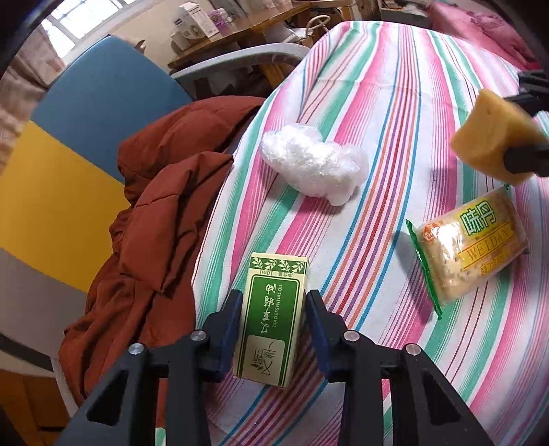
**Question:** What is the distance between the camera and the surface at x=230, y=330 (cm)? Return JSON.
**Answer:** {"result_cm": 8.7}

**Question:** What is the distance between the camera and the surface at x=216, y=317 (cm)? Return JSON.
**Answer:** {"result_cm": 9.2}

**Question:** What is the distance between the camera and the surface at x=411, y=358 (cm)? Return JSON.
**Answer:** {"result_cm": 5.9}

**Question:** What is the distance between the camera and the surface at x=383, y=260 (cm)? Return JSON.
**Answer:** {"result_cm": 11.9}

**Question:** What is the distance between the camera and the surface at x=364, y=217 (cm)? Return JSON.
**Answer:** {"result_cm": 13.2}

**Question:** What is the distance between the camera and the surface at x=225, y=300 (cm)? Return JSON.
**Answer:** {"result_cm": 14.1}

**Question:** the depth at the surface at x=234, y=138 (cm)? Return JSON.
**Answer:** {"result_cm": 30.4}

